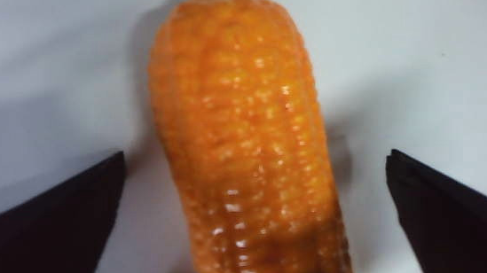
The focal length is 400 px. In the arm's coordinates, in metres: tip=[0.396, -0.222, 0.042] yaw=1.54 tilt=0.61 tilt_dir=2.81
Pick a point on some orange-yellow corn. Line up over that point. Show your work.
Orange-yellow corn: at (250, 164)
Where the gripper would land: (256, 165)
Error right in the image: about -0.007 m
Error up in the image: about 0.000 m
Image right, in the arm's axes = (cos(yaw), sin(yaw)) = (cos(1.54), sin(1.54)) = (0.031, 1.000)
Image up, in the arm's axes = (-sin(yaw), cos(yaw)) = (-1.000, 0.031)
Move = error right * image right + error up * image up = -0.007 * (0.031, 1.000) + 0.000 * (-1.000, 0.031) = (0.000, -0.007) m
New position = tip + move = (0.396, -0.222) + (0.000, -0.007) = (0.396, -0.229) m
Distance to move = sqrt(0.000^2 + (-0.007)^2) = 0.007 m
Lined up before the move (within 0.02 m)? 0.007 < 0.02, so yes
